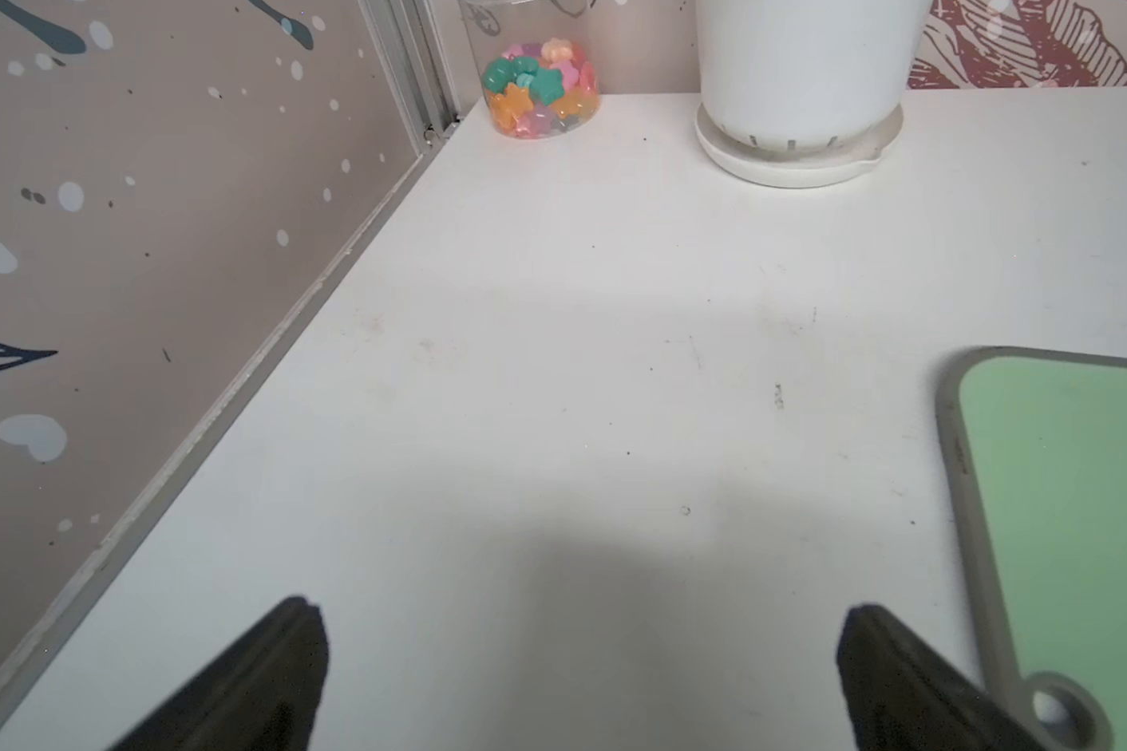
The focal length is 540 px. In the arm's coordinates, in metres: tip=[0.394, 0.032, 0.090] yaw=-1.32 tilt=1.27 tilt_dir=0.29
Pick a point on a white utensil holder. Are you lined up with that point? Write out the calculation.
White utensil holder: at (815, 17)
Spot straight below the gripper: (625, 732)
Gap right in the picture: about 0.107 m
Gap up in the picture: about 0.239 m
Picture right, in the arm's axes = (cos(yaw), sin(yaw)) = (cos(-1.32), sin(-1.32)) = (0.248, -0.969)
Picture up, in the arm's axes = (-sin(yaw), cos(yaw)) = (0.969, 0.248)
Move = gap right * picture right + gap up * picture up = 0.107 * (0.248, -0.969) + 0.239 * (0.969, 0.248) = (0.258, -0.044) m
New position = tip + move = (0.394, 0.032) + (0.258, -0.044) = (0.652, -0.012) m
Distance to move = sqrt(0.258^2 + (-0.044)^2) = 0.262 m
Lined up (within 0.02 m)? 0.262 >= 0.02, so no
